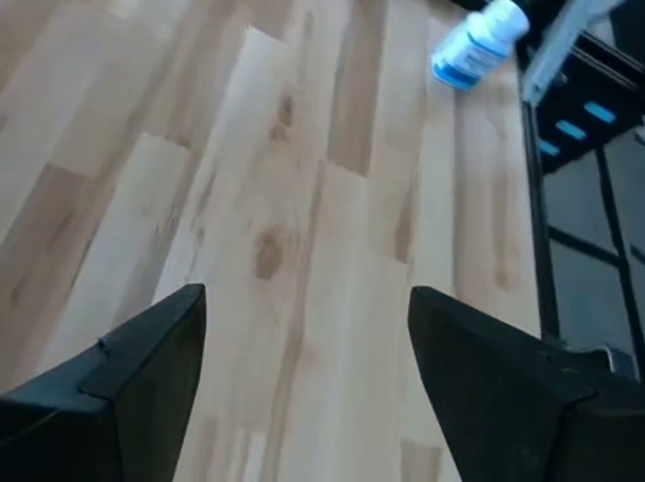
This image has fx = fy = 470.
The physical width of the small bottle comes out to 2.1 inches.
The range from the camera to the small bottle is 17.2 inches.
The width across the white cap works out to 1.6 inches.
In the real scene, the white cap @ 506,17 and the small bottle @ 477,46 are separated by 1.3 inches, point to point.
